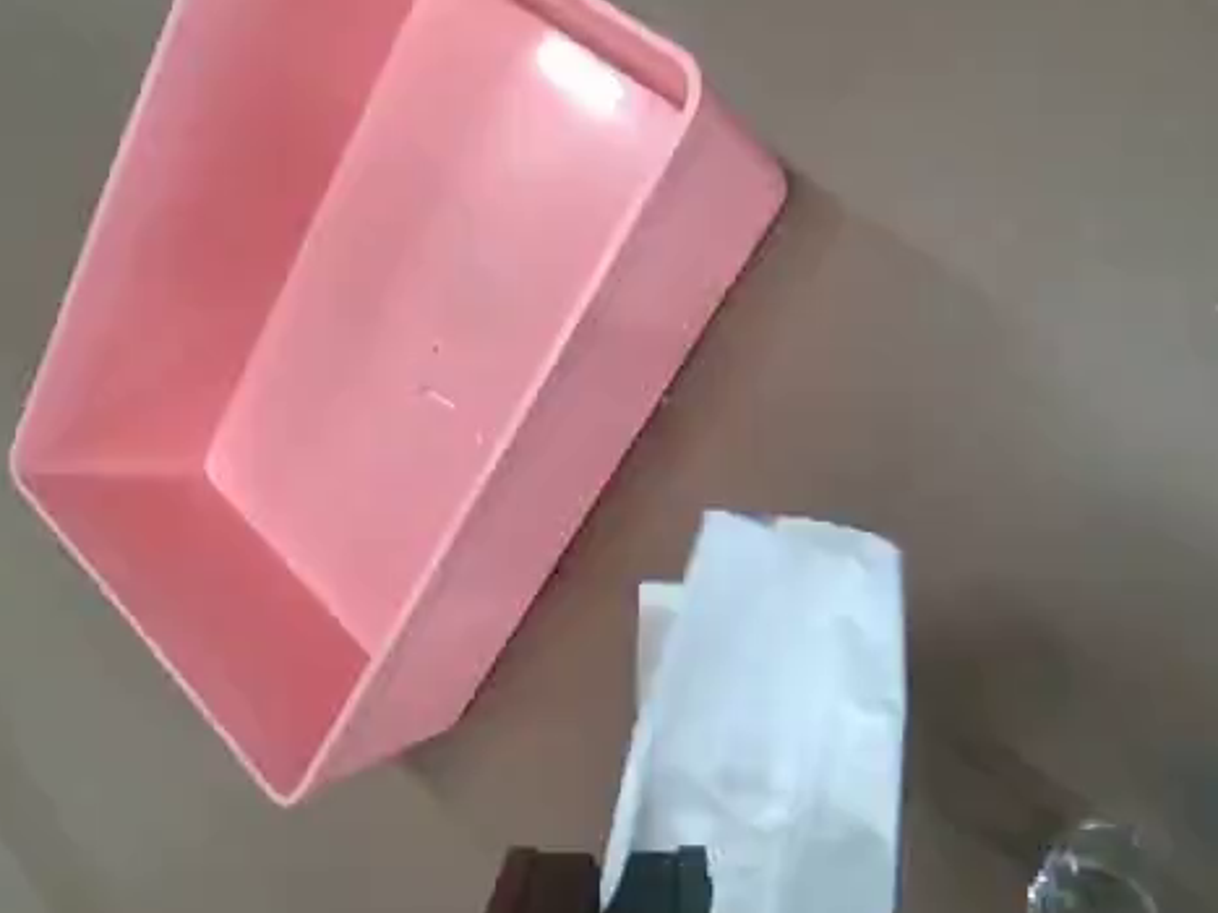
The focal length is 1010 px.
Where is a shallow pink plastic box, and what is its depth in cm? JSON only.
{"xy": [429, 220], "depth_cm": 47.9}
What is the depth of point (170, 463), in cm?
54.6
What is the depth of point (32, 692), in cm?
66.7
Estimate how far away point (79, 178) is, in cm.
60.5
